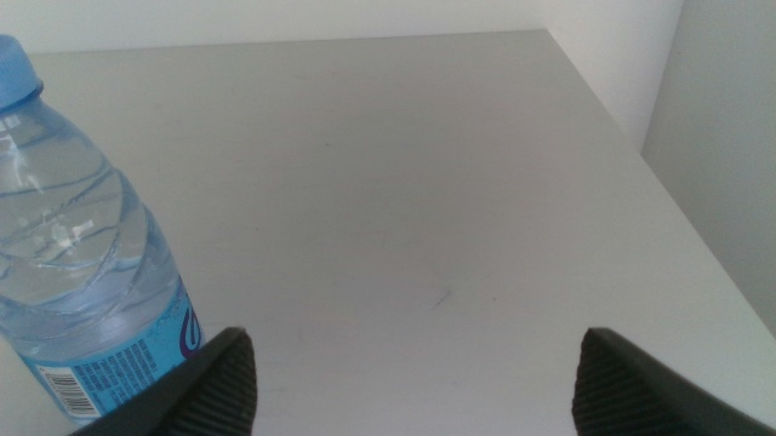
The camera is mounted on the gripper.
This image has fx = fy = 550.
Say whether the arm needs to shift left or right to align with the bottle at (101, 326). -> left
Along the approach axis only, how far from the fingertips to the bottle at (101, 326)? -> 62 millimeters
